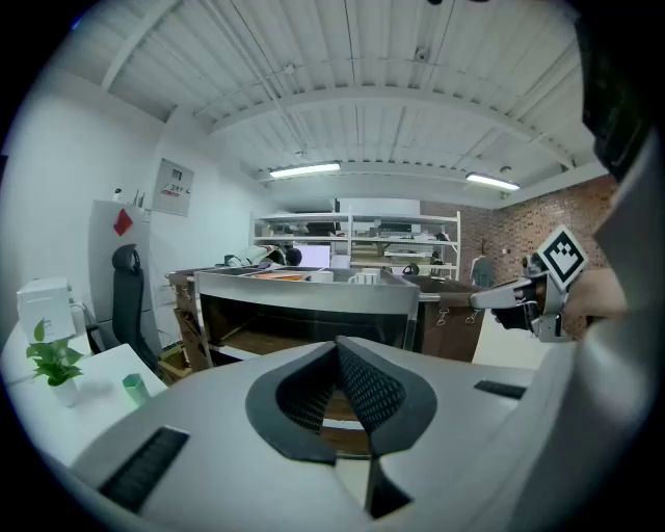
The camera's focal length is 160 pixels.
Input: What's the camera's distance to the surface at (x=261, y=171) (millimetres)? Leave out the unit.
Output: 2888
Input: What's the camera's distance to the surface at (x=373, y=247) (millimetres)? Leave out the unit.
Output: 2546
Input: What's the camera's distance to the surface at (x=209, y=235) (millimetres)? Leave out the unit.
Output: 1801
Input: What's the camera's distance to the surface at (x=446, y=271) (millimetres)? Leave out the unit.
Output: 2935
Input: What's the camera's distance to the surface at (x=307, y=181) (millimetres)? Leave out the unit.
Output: 3242
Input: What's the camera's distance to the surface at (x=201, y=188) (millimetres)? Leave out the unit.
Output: 1526
